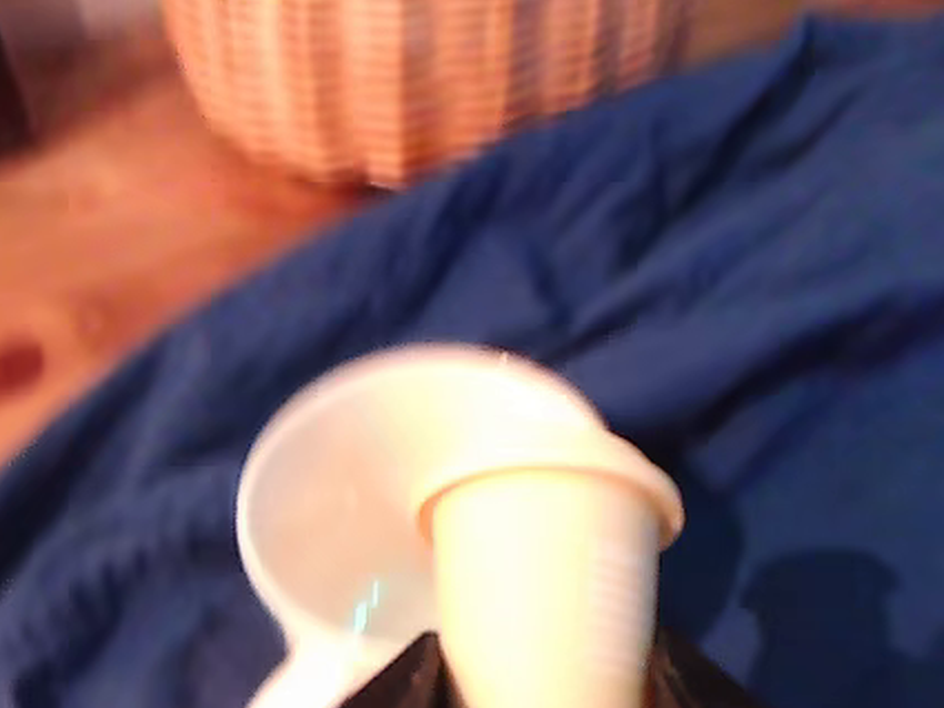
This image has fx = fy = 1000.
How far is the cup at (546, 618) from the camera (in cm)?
12.0
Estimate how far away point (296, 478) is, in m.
0.229
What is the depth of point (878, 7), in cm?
51.5
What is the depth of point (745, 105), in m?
0.398
